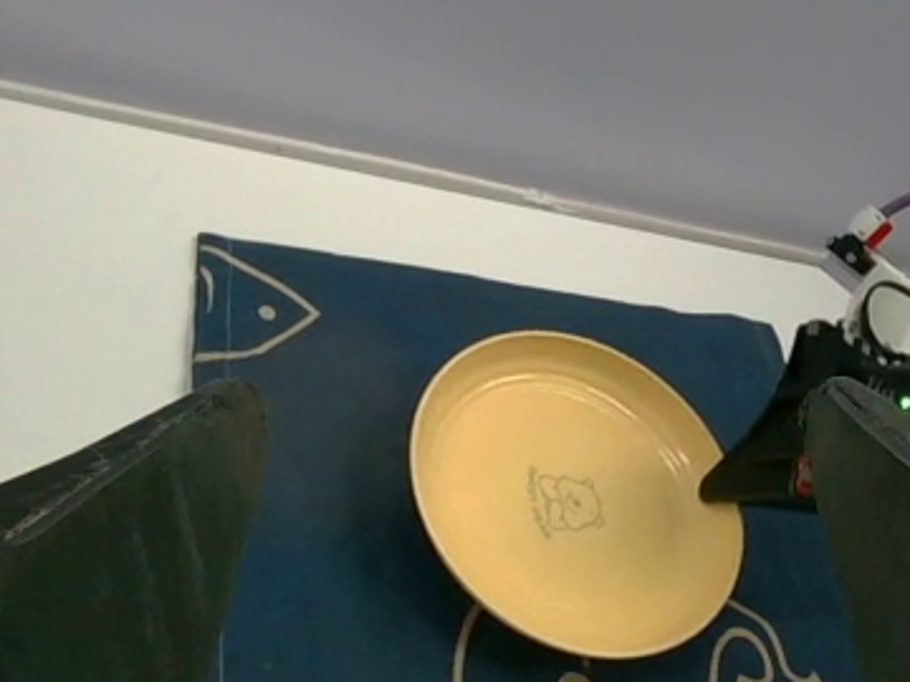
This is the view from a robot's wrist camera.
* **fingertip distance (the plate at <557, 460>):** 44.5 cm
